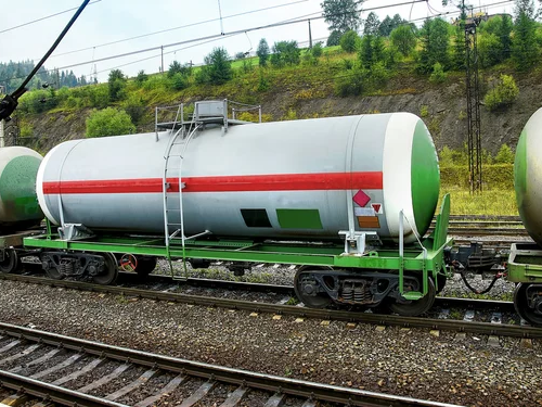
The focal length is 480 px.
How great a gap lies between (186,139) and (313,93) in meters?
42.1

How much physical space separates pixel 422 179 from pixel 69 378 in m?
6.44

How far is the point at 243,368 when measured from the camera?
268 inches

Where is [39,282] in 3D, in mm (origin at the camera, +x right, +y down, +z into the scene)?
(-5899, 2017, 12079)

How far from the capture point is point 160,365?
676 centimetres

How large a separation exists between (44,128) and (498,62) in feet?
177

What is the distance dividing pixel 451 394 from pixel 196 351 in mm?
3757

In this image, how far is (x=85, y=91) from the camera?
68.4 metres

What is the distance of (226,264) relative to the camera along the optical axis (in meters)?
11.2

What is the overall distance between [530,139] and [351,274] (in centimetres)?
358

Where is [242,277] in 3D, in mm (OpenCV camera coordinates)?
(-709, 1818, 11764)

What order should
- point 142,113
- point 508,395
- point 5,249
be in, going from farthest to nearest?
1. point 142,113
2. point 5,249
3. point 508,395

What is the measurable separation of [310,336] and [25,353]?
4601mm

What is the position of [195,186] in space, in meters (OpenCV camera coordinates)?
(-1.54, -0.35, 9.73)

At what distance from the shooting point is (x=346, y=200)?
8.44 m

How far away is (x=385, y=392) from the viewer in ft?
19.5

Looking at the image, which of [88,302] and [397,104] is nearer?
[88,302]

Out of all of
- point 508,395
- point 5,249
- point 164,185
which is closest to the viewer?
point 508,395

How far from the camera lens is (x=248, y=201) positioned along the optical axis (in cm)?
925

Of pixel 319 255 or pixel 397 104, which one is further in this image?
pixel 397 104

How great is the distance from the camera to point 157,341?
7.99 meters

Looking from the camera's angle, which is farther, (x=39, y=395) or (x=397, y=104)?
(x=397, y=104)

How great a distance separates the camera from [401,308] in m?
8.53
